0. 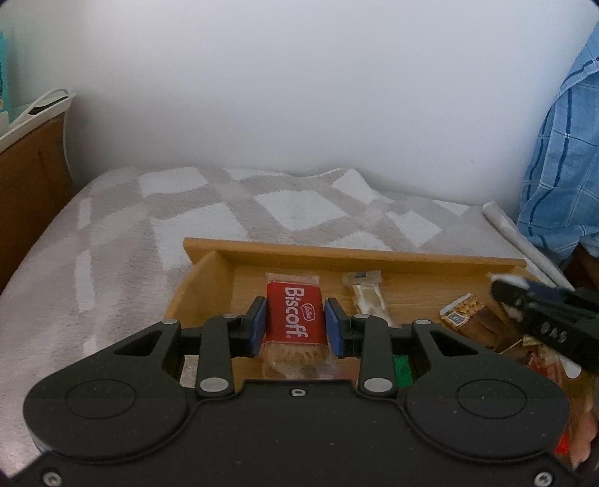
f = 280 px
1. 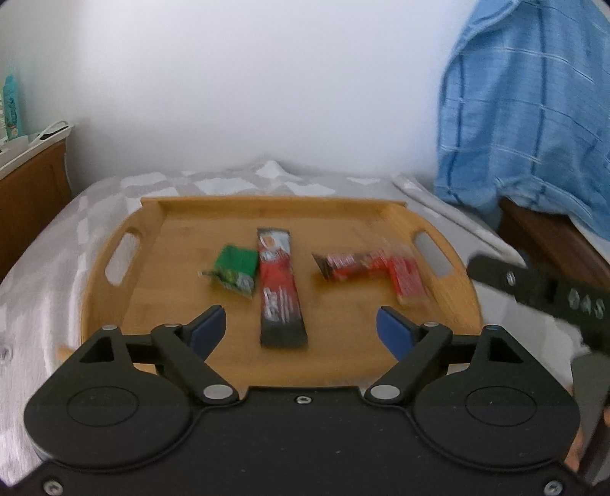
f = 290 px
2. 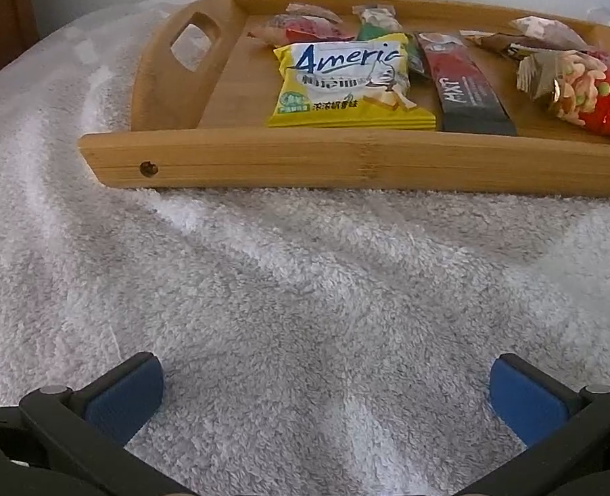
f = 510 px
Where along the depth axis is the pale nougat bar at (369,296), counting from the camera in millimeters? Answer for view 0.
201
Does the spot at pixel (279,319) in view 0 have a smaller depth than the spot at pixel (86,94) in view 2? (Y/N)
Y.
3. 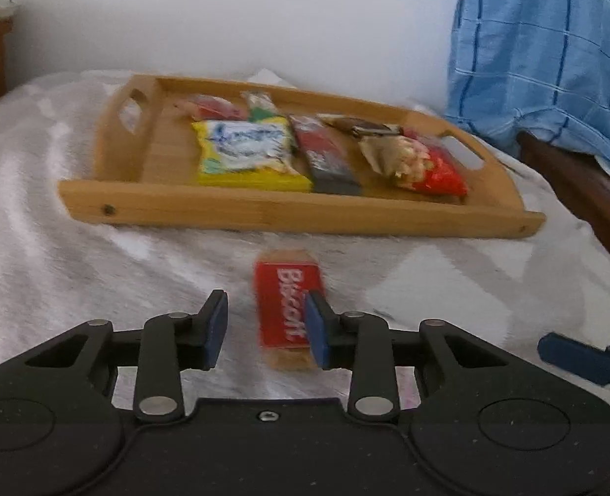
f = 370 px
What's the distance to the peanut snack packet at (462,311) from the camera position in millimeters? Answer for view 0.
207
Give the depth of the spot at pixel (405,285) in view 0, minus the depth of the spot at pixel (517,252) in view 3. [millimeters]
-47
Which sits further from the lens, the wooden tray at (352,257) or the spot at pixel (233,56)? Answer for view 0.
spot at pixel (233,56)
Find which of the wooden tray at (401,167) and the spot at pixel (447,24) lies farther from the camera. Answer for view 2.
spot at pixel (447,24)
